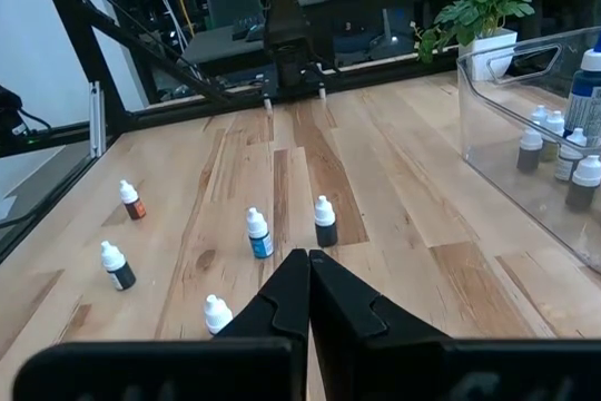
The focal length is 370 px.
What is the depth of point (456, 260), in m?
0.29
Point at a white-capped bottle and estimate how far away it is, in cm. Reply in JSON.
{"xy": [259, 234], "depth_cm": 32.3}
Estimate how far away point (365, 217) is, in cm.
35.6
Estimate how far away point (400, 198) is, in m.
0.37
